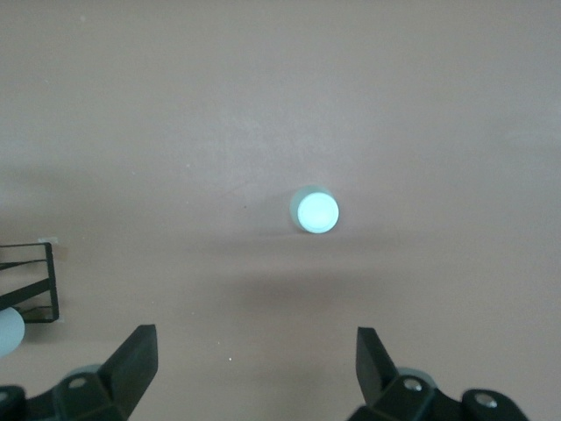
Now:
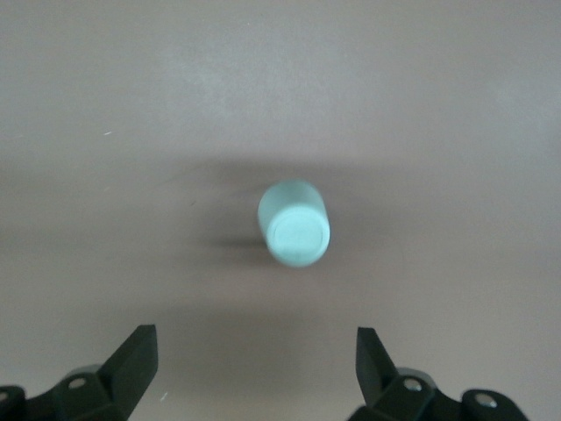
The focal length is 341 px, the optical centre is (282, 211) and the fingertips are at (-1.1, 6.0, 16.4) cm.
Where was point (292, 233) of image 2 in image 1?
[312, 210]
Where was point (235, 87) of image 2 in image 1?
[268, 128]
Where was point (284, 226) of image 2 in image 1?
[306, 206]
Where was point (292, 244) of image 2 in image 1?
[312, 217]
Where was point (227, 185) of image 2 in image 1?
[267, 192]
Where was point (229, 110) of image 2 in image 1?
[265, 143]
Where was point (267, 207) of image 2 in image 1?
[295, 201]
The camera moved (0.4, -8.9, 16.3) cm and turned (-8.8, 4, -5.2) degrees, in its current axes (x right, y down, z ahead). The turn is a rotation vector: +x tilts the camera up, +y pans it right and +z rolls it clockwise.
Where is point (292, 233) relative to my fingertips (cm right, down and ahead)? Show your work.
In image 1: (312, 210)
Lens distortion: small
With the camera's turn undone = (312, 210) rotated by (8.8, -4, 5.2) degrees = (291, 159)
Disparity in y = 159 − 233 = -74 px
Pixels from centre = 159 − 211 = -52 px
Depth = (focal length × move down − pixels from centre × move ahead) / disparity = (341 × (-8.9) − (-52) × 16.3) / (-74) = (-3034.9 − (-847.6)) / (-74) = -2187.3 / (-74) = 29.6 cm
Right of the camera = (x − centre x) × depth / focal length = (292 − 282) × 29.6 / 341 = 0.9 cm
Down from the camera = (y − centre y) × depth / focal length = (233 − 211) × 29.6 / 341 = 1.9 cm
From the fingertips = (right, down, depth) − fingertips = (0.9, 1.9, 29.6) − (-1.1, 6.0, 16.4) = (2.0, -4.1, 13.2) cm
Is that point where the fingertips would close? no
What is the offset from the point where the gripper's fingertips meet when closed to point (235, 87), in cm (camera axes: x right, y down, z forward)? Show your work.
In image 1: (268, 128)
Lens distortion: small
With the camera's turn undone = (268, 128) rotated by (8.8, -4, 5.2) degrees = (253, 67)
Disparity in y = 67 − 87 = -20 px
Pixels from centre = 67 − 211 = -144 px
Depth = (focal length × move down − pixels from centre × move ahead) / disparity = (341 × (-8.9) − (-144) × 16.3) / (-20) = (-3034.9 − (-2347.2)) / (-20) = -687.7 / (-20) = 34.4 cm
Right of the camera ≈ -4.9 cm
Down from the camera ≈ -12.6 cm
From the fingertips = (right, down, depth) − fingertips = (-4.9, -12.6, 34.4) − (-1.1, 6.0, 16.4) = (-3.8, -18.6, 18.0) cm
Is that point where the fingertips would close? no
